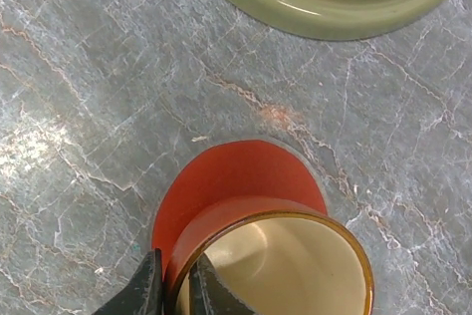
Determine how far the end effector tips are from the orange cup at (280,275).

~1.6 inches

Left/right offset of the red-orange saucer at (225,180) with respect to the end effector?

Right 0.8 inches

How much more forward travel do the fingers need to be level with the stand at (335,1)?

~4.0 inches

How far should the end effector advance along its axis to be level with the red-orange saucer at (225,180)?

~1.8 inches

Q: lateral offset of the stand at (335,1) from the end effector's fingertips.

Right 2.6 inches

